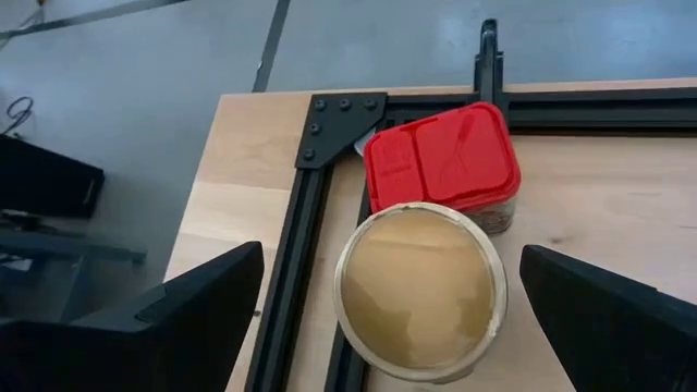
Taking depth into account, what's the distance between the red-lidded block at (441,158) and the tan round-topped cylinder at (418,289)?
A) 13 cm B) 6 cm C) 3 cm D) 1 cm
B
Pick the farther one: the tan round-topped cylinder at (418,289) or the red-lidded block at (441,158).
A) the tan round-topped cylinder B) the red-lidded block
B
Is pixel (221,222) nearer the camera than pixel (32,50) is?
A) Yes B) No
A
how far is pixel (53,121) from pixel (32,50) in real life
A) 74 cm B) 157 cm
A
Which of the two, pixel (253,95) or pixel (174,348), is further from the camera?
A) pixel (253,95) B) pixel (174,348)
A
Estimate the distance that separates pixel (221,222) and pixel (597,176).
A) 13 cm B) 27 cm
B
